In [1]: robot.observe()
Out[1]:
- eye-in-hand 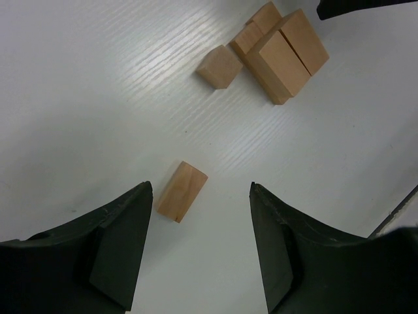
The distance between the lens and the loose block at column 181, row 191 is 0.226 meters.
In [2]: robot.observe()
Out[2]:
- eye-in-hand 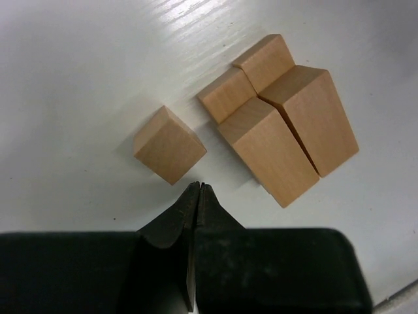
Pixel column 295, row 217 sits 0.191 meters from the camera.
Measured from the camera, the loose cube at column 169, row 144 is 0.116 meters away.
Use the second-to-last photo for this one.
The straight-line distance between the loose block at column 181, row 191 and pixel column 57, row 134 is 0.108 meters.
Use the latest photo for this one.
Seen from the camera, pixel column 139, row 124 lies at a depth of 0.133 meters.
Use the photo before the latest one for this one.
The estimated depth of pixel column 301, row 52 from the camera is 0.212 meters.
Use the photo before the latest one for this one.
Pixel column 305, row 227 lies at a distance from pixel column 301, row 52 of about 0.176 meters.
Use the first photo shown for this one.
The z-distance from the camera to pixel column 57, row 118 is 0.193 meters.
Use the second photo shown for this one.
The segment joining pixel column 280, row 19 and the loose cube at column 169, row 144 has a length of 0.086 meters.
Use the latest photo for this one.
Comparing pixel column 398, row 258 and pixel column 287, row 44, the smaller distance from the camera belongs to pixel column 287, row 44.
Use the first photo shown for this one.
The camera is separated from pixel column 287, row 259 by 0.079 meters.
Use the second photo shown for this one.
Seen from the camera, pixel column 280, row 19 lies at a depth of 0.130 meters.
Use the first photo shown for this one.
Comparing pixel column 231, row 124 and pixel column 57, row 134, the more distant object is pixel column 231, row 124.
